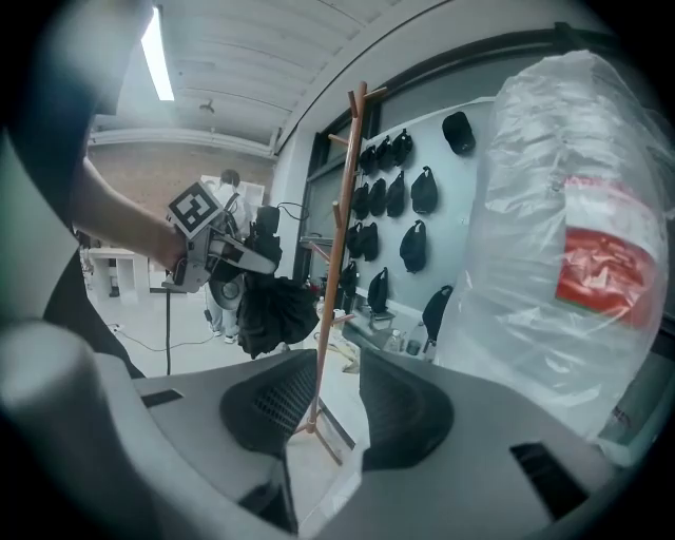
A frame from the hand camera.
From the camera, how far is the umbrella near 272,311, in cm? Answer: 27.7 cm
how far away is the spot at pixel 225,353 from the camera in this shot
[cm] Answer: 119.4 cm
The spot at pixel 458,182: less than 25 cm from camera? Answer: No
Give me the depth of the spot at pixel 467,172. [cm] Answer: 57.5 cm
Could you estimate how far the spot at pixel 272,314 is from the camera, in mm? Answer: 275 mm
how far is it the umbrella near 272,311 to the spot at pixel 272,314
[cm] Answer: 0.6 cm
